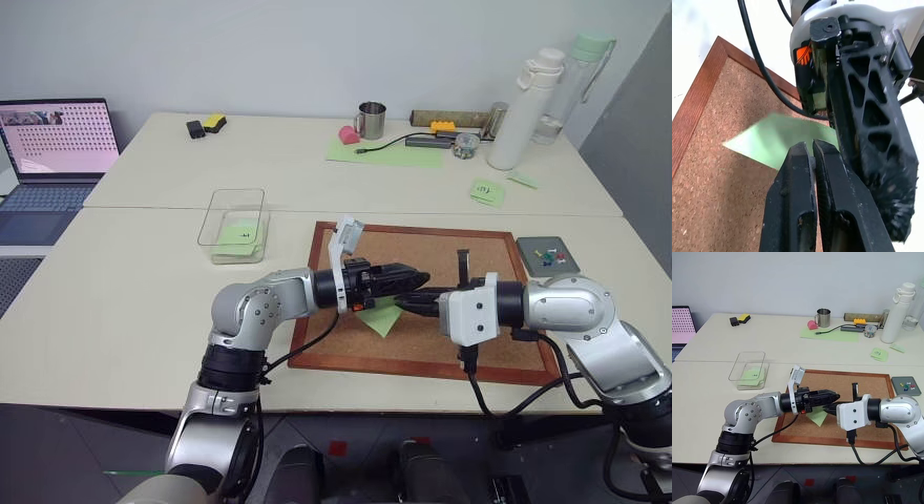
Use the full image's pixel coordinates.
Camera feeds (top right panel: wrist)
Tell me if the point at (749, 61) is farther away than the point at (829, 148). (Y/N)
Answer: Y
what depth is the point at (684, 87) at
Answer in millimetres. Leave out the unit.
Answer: 165
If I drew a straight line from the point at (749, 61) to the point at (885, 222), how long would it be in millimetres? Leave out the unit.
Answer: 200
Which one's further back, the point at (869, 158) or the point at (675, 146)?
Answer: point at (675, 146)
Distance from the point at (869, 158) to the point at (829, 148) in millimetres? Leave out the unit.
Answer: 15
